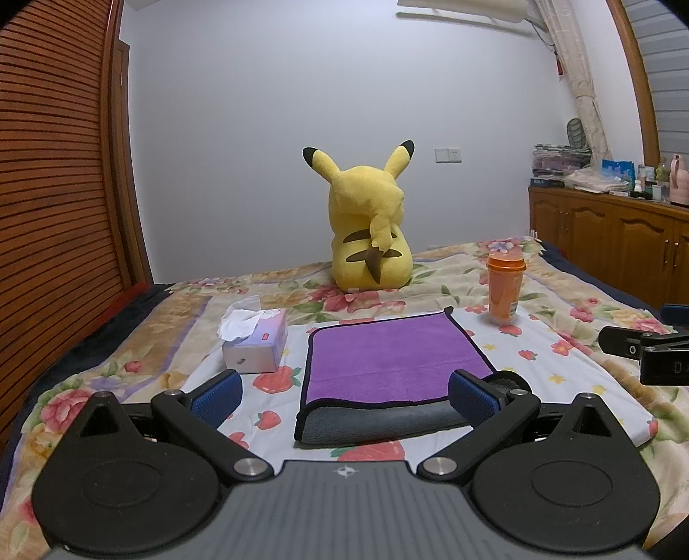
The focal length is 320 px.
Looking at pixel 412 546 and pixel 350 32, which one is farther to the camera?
pixel 350 32

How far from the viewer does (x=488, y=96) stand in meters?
1.609

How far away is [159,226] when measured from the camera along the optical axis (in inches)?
68.96

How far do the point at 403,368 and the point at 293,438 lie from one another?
0.208 meters

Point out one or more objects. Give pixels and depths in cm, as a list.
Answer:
- Pikachu plush (367, 224): 85.8 cm
- tissue box (255, 340): 50.4 cm
- bedspread (560, 345): 48.5 cm
- orange cup (504, 287): 56.4 cm
- purple towel (393, 358): 52.0 cm

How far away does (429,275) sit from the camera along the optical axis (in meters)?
0.978

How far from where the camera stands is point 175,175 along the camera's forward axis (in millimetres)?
1660

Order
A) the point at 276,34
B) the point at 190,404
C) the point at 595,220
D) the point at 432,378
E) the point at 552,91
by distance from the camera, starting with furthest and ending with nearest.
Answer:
1. the point at 552,91
2. the point at 276,34
3. the point at 595,220
4. the point at 432,378
5. the point at 190,404

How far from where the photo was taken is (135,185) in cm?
164.5

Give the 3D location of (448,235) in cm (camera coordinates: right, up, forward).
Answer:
(62.6, 38.5, 192.2)

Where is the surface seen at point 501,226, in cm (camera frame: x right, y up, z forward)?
(101.8, 46.9, 191.7)

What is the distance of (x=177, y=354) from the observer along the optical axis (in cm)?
60.1

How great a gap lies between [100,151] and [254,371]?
0.871 metres

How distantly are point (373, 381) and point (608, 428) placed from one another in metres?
0.412

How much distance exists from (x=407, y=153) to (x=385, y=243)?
348 millimetres

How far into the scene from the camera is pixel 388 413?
366mm

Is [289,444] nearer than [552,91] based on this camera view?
Yes

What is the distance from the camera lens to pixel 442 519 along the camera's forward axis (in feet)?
0.144
